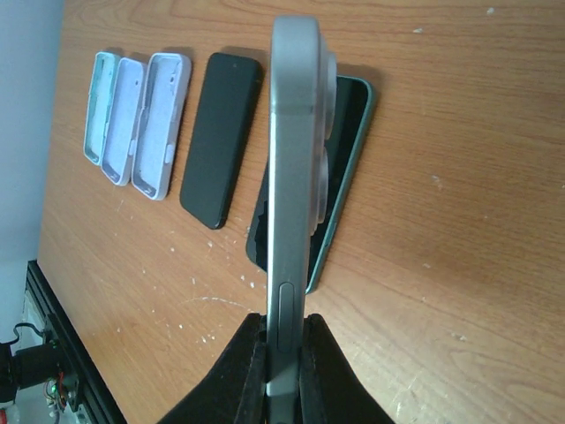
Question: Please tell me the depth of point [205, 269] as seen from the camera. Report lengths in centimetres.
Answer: around 32.6 cm

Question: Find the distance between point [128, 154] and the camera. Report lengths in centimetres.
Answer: around 41.5 cm

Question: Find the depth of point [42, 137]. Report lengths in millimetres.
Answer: around 745 mm

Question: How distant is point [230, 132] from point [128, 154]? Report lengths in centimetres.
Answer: around 19.2 cm

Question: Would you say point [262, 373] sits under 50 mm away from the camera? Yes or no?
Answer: no

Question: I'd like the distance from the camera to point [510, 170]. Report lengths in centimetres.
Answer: around 16.1 cm

